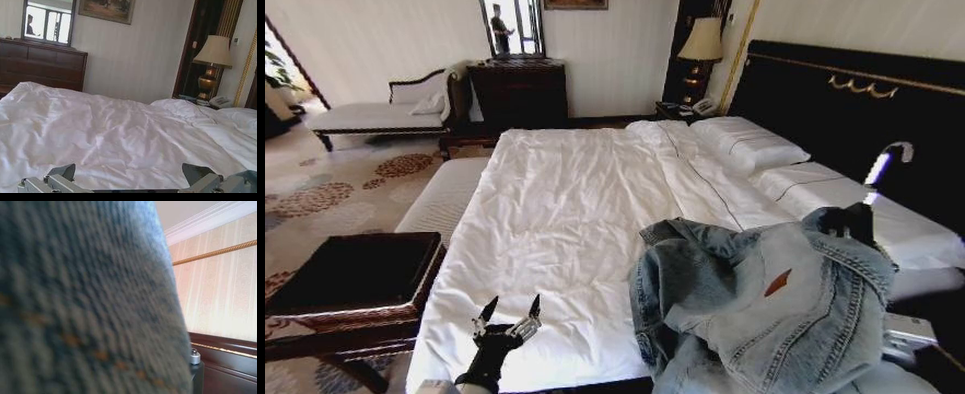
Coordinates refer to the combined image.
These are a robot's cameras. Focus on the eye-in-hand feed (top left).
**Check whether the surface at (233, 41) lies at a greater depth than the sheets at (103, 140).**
yes

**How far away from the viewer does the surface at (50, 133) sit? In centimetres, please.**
85 centimeters

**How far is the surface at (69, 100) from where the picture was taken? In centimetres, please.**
143 centimeters

